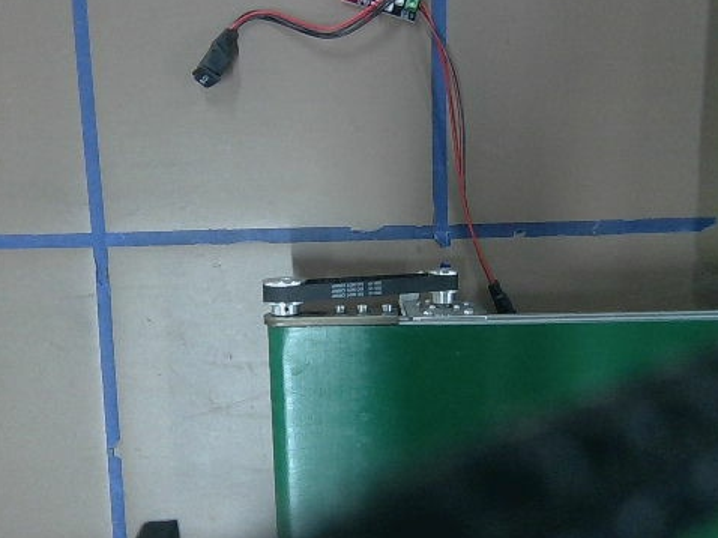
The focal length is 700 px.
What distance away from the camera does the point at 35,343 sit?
1.622 feet

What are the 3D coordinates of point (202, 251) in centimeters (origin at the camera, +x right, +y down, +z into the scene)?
(-11.0, -1.2, 48.6)

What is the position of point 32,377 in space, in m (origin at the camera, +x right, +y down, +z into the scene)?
(-0.238, 0.079, 0.498)

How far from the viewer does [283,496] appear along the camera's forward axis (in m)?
0.430

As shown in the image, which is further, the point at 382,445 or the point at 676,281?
the point at 676,281

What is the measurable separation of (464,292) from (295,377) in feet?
0.462

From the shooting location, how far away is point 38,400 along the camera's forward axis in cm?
50.0

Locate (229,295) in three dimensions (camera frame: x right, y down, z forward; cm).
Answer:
(-9.2, 1.9, 49.0)

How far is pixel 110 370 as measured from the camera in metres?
0.497

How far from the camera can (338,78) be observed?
0.471 meters

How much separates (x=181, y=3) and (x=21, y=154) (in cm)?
15.2

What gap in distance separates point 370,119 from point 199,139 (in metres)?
0.118

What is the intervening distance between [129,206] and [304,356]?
0.171m

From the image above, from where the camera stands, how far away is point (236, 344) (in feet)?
1.621

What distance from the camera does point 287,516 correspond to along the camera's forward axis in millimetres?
430

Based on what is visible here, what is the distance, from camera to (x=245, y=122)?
475 millimetres

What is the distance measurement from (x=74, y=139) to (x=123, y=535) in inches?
11.54

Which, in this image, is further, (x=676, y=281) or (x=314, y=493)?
(x=676, y=281)

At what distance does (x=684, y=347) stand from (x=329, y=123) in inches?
10.35

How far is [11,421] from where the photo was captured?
50.2 cm

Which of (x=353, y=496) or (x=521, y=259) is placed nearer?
(x=353, y=496)
